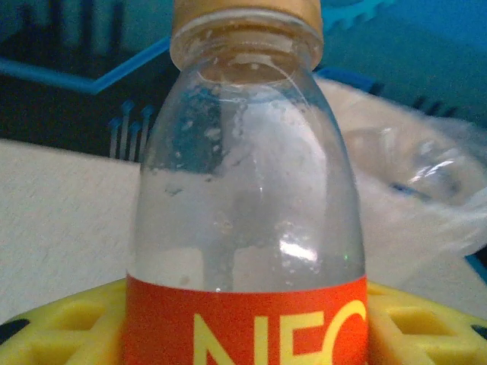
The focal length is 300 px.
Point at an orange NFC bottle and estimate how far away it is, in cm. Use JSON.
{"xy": [246, 274], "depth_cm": 5.6}
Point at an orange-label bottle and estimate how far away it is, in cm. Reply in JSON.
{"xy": [176, 326], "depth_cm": 5.3}
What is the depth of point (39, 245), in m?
0.416
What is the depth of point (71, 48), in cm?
47.1
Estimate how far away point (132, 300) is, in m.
0.063
